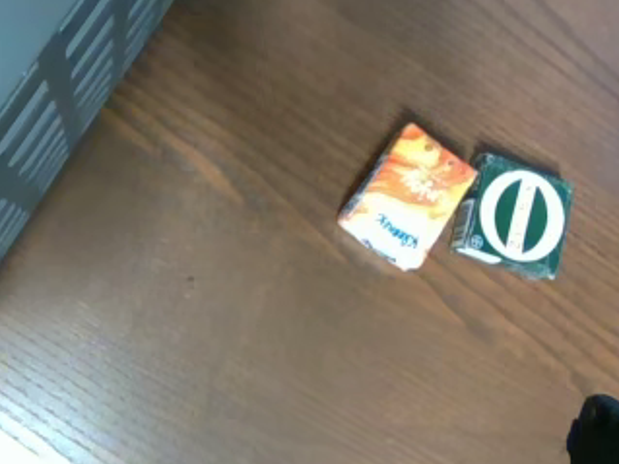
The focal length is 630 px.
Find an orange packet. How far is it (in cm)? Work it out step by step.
Location: (400, 208)
Edge pixels: (373, 248), (443, 150)
Apparent size = sqrt((443 - 373)**2 + (248 - 150)**2) = 120 px
True size ~ 7.3 cm
Distance = focal length * true size / apparent size = 630 * 7.3 / 120 = 38.3 cm
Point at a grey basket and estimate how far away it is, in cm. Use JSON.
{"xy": [12, 43], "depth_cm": 17.5}
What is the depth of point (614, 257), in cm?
42.3
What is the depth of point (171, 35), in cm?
39.2
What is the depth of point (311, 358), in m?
0.381
